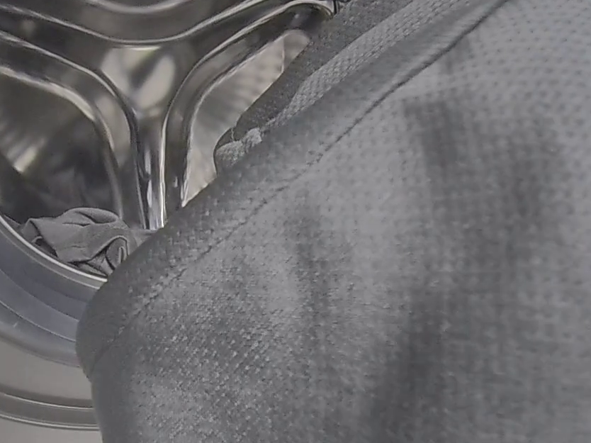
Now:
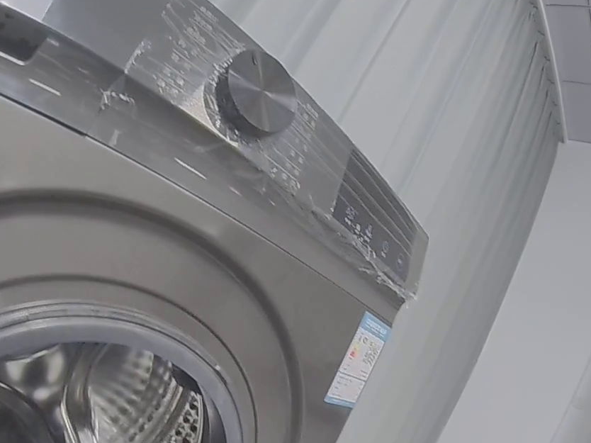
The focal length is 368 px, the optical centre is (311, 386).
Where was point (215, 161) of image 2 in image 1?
out of view
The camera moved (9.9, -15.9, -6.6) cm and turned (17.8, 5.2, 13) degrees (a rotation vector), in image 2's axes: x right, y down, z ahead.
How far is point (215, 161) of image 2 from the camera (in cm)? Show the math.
Same point in image 1: out of view, so can't triangulate
Estimated depth ≈ 21.4 cm
